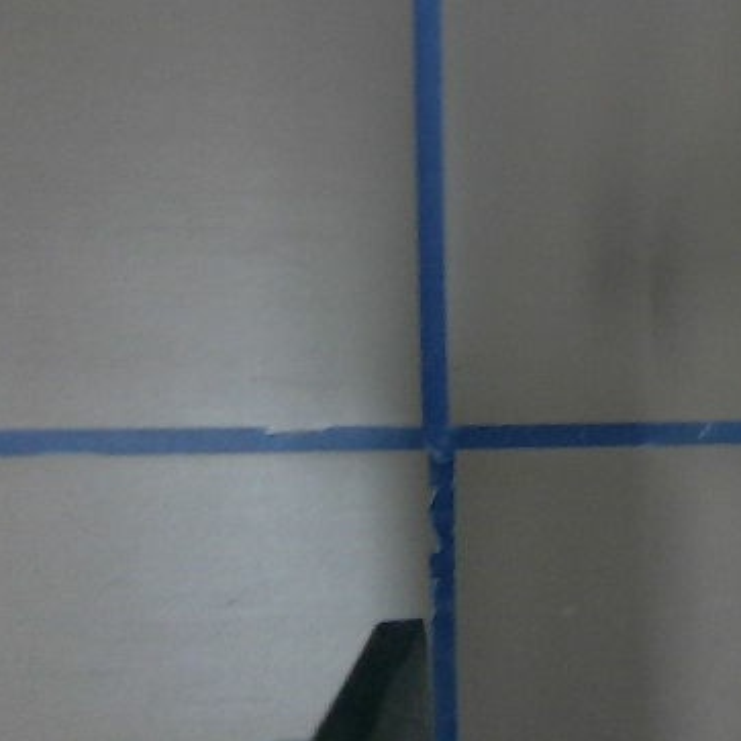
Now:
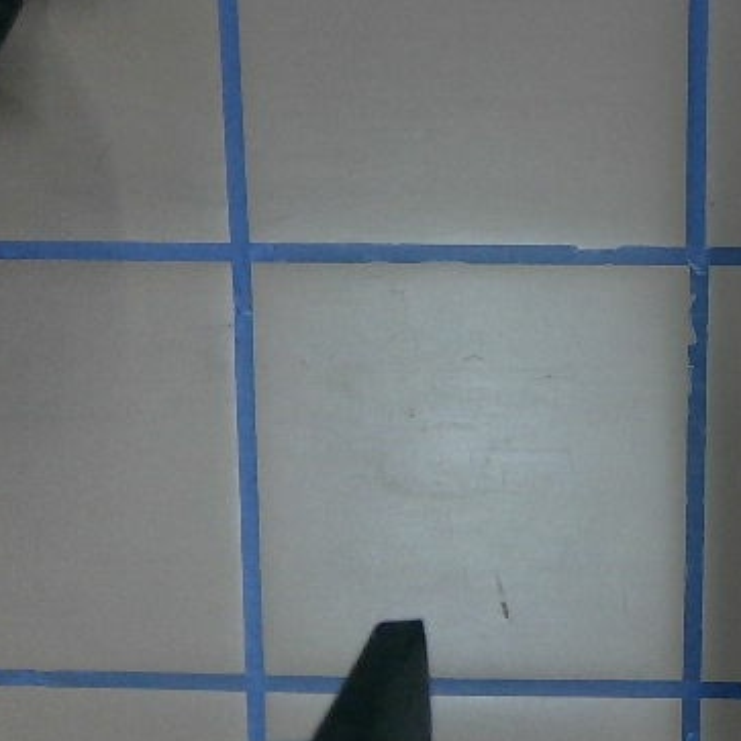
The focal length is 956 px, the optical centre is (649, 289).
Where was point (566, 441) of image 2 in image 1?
[259, 688]
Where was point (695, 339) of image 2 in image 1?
[438, 546]
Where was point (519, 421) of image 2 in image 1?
[190, 665]
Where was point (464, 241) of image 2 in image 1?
[101, 424]
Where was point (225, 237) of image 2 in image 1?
out of view
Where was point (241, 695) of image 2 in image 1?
out of view
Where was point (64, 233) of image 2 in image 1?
out of view
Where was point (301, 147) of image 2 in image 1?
out of view
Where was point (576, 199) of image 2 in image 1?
[266, 364]
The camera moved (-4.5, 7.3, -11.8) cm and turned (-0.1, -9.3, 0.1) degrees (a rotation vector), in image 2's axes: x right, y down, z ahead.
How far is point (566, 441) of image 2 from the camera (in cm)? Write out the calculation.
In image 1: (259, 688)
Lens distortion: small
Without the rotation = (259, 688) rotated by (0.1, 9.3, -0.1) degrees = (431, 667)
Shift in y = 667 − 441 = 226 px
Pixels from centre = 667 − 289 = 378 px
Depth = (focal length × move down − pixels from centre × move ahead) ÷ shift = (956 × 7.3 − 378 × (-11.8)) ÷ 226 = (6978.8 − (-4460.4)) ÷ 226 = 11439.2 ÷ 226 = 50.6 cm
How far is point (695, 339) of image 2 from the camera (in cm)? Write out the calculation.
In image 1: (438, 546)
Lens distortion: small
Without the rotation = (438, 546) rotated by (0.1, 9.3, -0.1) degrees = (597, 539)
Shift in y = 539 − 339 = 200 px
Pixels from centre = 539 − 289 = 250 px
Depth = (focal length × move down − pixels from centre × move ahead) ÷ shift = (956 × 7.3 − 250 × (-11.8)) ÷ 200 = (6978.8 − (-2950)) ÷ 200 = 9928.8 ÷ 200 = 49.6 cm
